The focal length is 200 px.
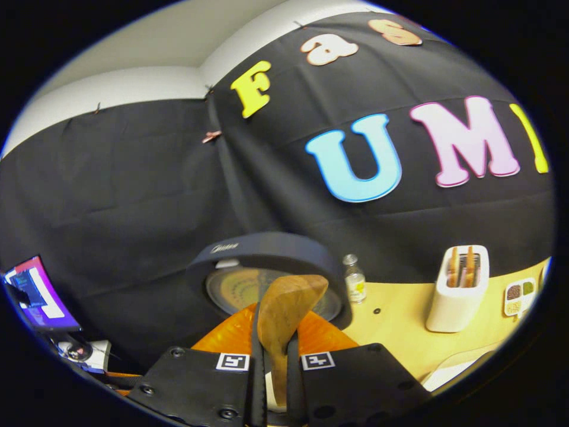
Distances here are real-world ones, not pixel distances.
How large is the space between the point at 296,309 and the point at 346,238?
0.654 m

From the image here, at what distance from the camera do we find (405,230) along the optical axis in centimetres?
58.8

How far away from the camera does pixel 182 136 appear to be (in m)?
1.028

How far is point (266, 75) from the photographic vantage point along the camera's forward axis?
635 millimetres

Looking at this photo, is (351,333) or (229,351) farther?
(351,333)

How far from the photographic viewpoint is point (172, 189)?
97.7 cm

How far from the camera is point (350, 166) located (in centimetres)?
62.7

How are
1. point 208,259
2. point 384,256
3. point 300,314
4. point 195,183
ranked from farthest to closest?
point 195,183, point 384,256, point 208,259, point 300,314

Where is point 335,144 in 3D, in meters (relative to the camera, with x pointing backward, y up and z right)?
(-0.625, 0.281, 0.185)

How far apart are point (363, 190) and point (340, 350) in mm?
648

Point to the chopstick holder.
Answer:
(455, 290)

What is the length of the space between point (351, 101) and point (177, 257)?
1.240 meters

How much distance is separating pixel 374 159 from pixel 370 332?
0.617 meters

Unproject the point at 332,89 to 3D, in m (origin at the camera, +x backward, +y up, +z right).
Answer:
(-0.530, 0.511, 0.181)

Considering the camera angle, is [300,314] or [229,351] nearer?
[229,351]

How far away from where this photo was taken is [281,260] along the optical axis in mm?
189

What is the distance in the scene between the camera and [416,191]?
20.58 inches

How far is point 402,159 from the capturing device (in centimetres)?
51.2
